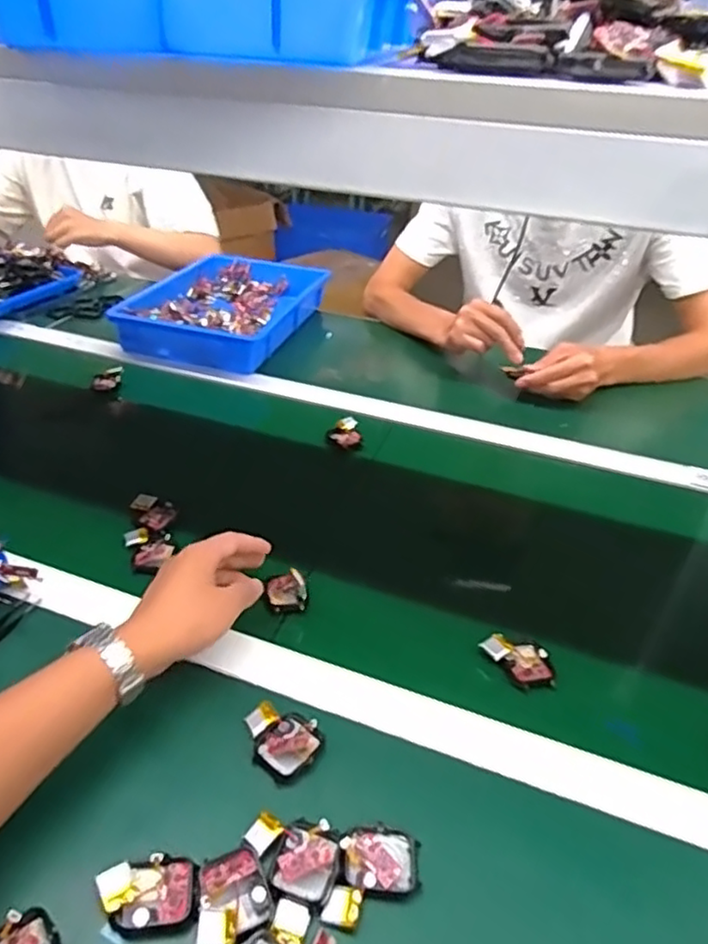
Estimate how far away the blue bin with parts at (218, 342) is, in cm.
105.2
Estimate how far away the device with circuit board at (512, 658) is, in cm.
53.5
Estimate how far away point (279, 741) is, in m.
0.46
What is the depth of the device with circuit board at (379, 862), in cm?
40.0
